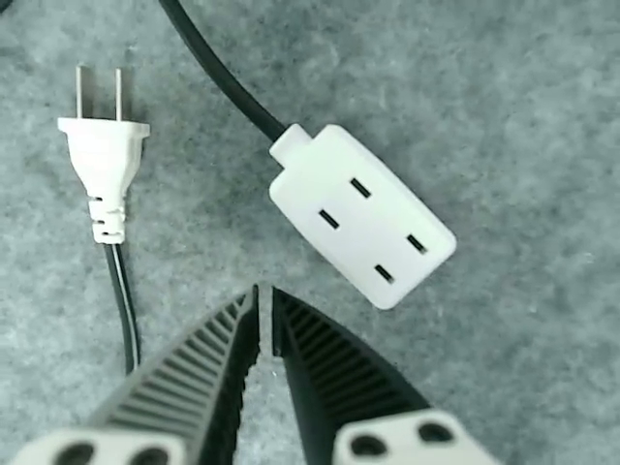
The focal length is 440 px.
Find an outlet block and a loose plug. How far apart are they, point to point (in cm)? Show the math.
Outlet block: pixel (363, 216), depth ≈ 11.9 cm
Loose plug: pixel (102, 156), depth ≈ 13.0 cm
Offset across the image ≈ 7.8 cm
Depth offset = 13.0 - 11.9 = 1.1 cm
Straight-line distance = sqrt(offset across the image^2 + depth offset^2) = sqrt(7.8^2 + 1.1^2) = 7.9 cm
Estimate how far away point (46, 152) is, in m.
0.145
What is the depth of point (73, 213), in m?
0.149
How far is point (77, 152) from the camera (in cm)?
13.1
